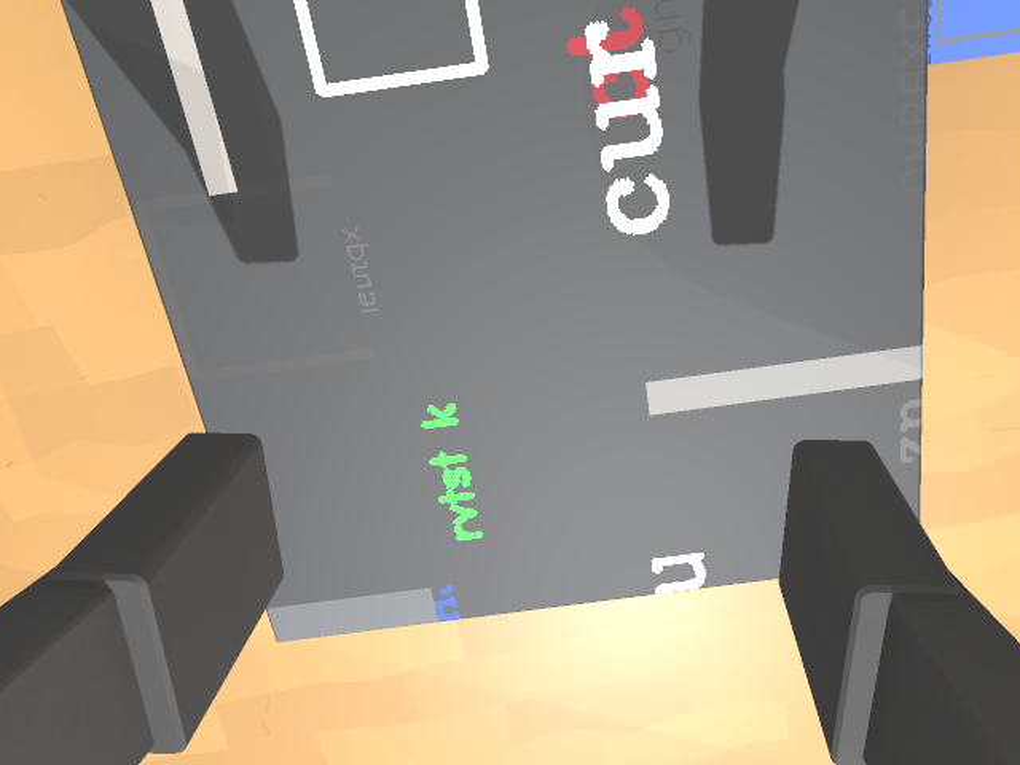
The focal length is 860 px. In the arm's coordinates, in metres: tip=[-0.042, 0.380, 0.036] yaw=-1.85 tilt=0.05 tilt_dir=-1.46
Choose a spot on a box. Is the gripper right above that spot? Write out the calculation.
Box: at (528, 276)
Where the gripper would land: (538, 374)
Offset right in the picture ≈ -0.001 m
Offset up in the picture ≈ 0.018 m
Picture right, in the arm's axes = (cos(yaw), sin(yaw)) = (cos(-1.85), sin(-1.85)) = (-0.276, -0.961)
Picture up, in the arm's axes = (-sin(yaw), cos(yaw)) = (0.961, -0.276)
Move = offset right · picture right + offset up · picture up = -0.001 · (-0.276, -0.961) + 0.018 · (0.961, -0.276) = (0.018, -0.004) m
Goal = tip + move = (-0.042, 0.380) + (0.018, -0.004) = (-0.024, 0.376) m
Length of the move = √(0.018² + (-0.004)²) = 0.018 m
Lined up (within 0.02 m)? 0.018 < 0.02, so yes
